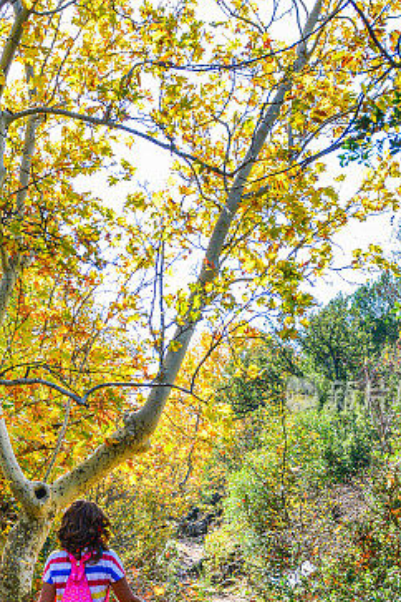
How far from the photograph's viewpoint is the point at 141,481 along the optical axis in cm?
1120

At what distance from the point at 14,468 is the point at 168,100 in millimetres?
3884

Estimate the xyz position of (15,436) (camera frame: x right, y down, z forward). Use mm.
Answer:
(-2424, 1786, 9106)

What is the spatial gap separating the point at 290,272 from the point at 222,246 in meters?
1.56

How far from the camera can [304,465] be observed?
12.2 m

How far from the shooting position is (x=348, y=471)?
16761mm

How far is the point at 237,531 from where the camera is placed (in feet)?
39.8

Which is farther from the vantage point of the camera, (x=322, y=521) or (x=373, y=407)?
(x=373, y=407)

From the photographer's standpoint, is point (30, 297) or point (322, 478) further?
point (322, 478)

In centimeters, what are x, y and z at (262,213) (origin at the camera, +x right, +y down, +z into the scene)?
(60, -86, 763)

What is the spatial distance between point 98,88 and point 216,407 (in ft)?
11.2

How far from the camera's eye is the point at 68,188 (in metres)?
6.86

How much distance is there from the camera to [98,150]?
733 centimetres

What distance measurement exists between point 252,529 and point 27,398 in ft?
14.7

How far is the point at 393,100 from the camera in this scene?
161 inches

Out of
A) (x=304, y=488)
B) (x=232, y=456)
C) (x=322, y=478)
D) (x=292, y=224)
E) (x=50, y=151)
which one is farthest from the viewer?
(x=232, y=456)

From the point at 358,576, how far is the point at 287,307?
222 centimetres

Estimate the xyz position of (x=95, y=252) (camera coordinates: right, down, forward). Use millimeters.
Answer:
(-962, -422, 6554)

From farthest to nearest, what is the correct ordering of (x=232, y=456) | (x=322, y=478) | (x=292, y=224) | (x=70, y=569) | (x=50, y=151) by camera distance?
(x=232, y=456) → (x=322, y=478) → (x=50, y=151) → (x=292, y=224) → (x=70, y=569)

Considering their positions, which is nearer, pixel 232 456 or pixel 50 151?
pixel 50 151

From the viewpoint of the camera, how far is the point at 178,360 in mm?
7210

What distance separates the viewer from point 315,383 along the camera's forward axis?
3192 cm

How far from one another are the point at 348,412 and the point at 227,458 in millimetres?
5020
